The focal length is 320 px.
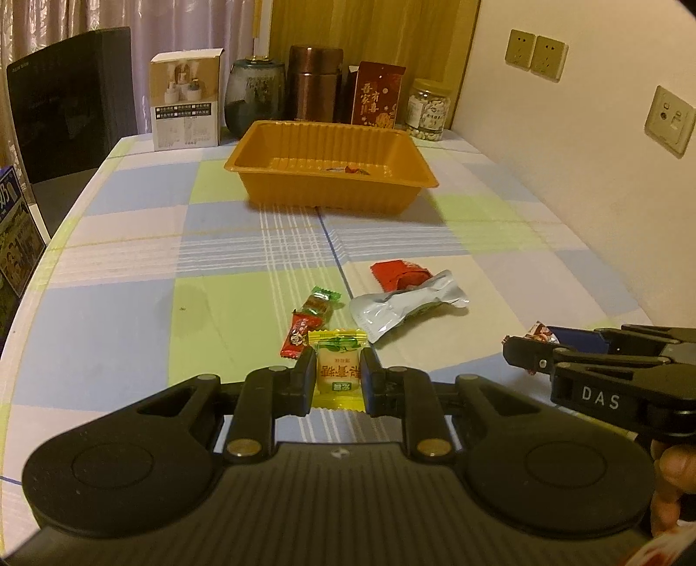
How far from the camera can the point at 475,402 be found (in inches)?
3.06

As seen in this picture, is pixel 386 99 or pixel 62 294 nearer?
pixel 62 294

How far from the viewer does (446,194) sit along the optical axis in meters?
0.518

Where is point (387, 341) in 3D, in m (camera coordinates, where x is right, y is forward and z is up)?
(0.043, 0.290, -0.060)

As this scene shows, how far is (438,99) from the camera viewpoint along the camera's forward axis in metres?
0.650

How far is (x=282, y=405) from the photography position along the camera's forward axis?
96mm

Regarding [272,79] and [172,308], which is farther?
[272,79]

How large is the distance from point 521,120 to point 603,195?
0.854ft

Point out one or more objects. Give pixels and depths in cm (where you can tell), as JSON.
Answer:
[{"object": "yellow candy", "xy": [339, 370], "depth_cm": 14.7}, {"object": "red candy", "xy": [299, 334]}, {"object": "green candy", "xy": [320, 301], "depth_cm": 30.0}, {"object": "orange tray", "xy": [330, 174], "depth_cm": 38.1}, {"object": "silver pouch", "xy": [404, 309], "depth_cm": 29.0}, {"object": "red packet", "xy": [398, 273], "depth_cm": 32.5}]

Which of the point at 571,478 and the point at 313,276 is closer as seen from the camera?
the point at 571,478

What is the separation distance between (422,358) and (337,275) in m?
0.128

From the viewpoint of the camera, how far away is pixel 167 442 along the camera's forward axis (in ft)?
0.183

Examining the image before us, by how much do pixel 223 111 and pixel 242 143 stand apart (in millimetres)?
240

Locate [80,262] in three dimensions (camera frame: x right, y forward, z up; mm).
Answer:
(-317, 303, 16)

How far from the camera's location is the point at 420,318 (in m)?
0.314

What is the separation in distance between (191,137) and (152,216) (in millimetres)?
243

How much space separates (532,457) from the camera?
50 millimetres

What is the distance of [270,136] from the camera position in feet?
1.715
